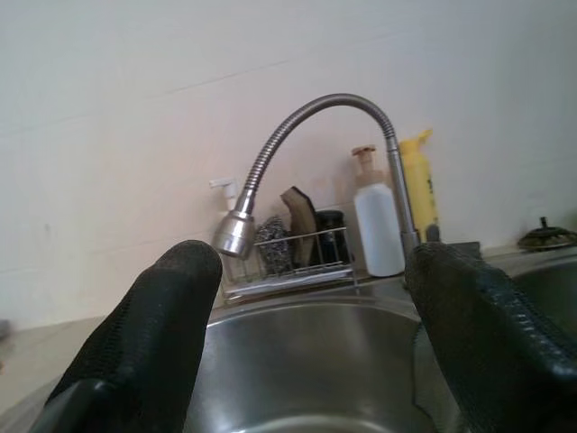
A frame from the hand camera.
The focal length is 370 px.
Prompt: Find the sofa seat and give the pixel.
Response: I can't find the sofa seat in this picture.

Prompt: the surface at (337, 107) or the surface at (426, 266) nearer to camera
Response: The surface at (426, 266) sits closer.

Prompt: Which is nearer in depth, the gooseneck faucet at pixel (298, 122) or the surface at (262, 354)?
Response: Closer: the gooseneck faucet at pixel (298, 122)

